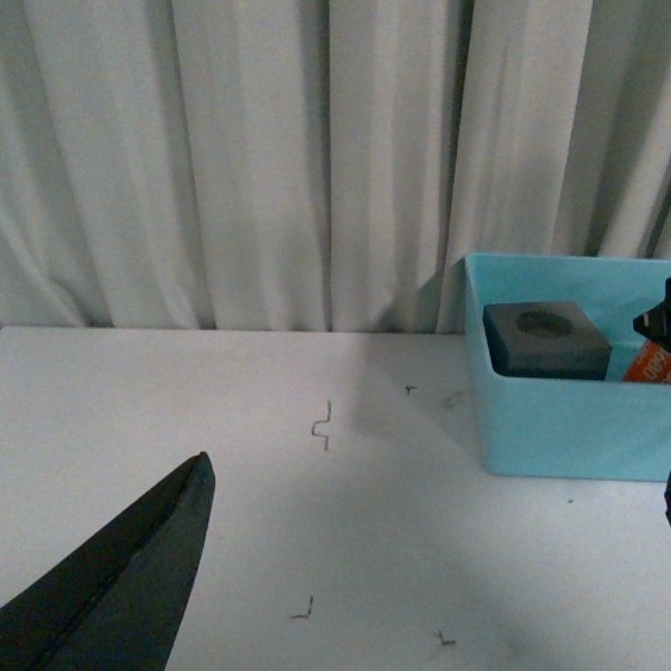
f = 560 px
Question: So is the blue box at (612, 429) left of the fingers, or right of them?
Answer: right

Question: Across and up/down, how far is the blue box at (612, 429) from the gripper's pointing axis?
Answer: right 16.9 cm / down 19.8 cm

